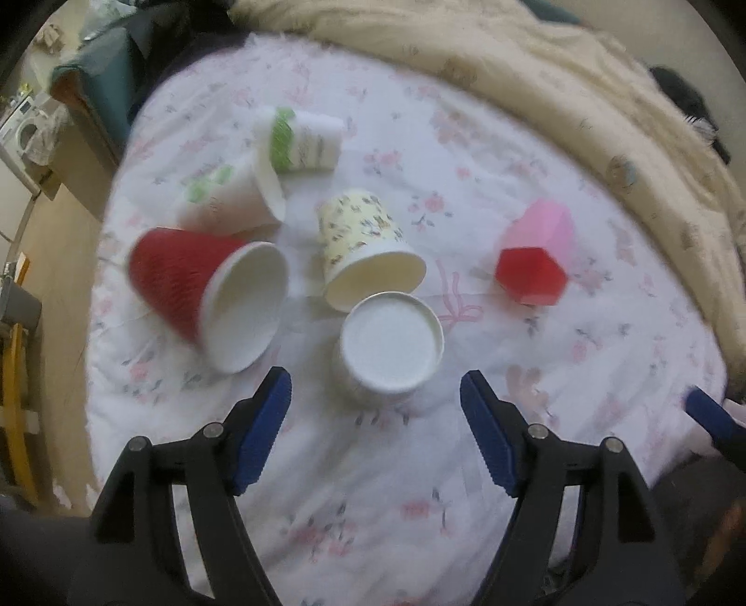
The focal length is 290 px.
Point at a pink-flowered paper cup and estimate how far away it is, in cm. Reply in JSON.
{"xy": [390, 347], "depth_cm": 14.3}
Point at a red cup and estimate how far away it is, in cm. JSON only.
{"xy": [205, 292], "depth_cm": 12.7}
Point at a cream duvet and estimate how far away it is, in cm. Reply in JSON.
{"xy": [560, 93], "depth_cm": 27.3}
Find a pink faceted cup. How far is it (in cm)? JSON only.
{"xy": [536, 254], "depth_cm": 19.0}
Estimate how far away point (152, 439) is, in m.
0.152
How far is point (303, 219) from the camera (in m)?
0.245
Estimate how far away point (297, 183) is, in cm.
25.9
